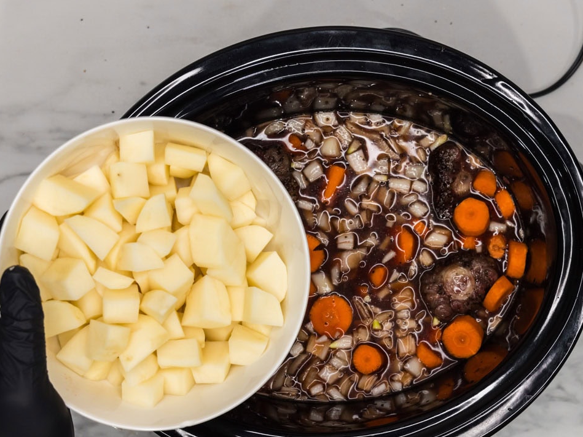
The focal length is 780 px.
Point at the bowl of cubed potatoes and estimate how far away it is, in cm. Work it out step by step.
Pixel: (159, 270)
Opposite edges: (102, 125), (216, 414)
Span in the image = sqrt((216 - 102)^2 + (414 - 125)^2) = 311 px
True span: about 18.7 cm
Distance from the camera = focal length * true span / span in the image = 780 * 18.7 / 311 = 46.9 cm
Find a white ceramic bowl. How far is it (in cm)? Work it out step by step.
Pixel: (283, 241)
Opposite edges: (152, 117), (193, 425)
Span in the image = sqrt((193 - 152)^2 + (425 - 117)^2) = 311 px
True span: about 18.8 cm
Distance from the camera = focal length * true span / span in the image = 780 * 18.8 / 311 = 47.2 cm
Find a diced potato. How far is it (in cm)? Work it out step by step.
Pixel: (64, 196)
Opposite edges: (33, 196), (103, 192)
Span in the image = sqrt((103 - 33)^2 + (196 - 192)^2) = 70 px
True span: about 4.1 cm
Distance from the camera = focal length * true span / span in the image = 780 * 4.1 / 70 = 45.7 cm
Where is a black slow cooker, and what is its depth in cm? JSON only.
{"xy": [469, 123], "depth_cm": 54.6}
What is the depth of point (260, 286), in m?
0.488
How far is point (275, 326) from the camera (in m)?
0.488
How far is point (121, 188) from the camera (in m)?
0.465
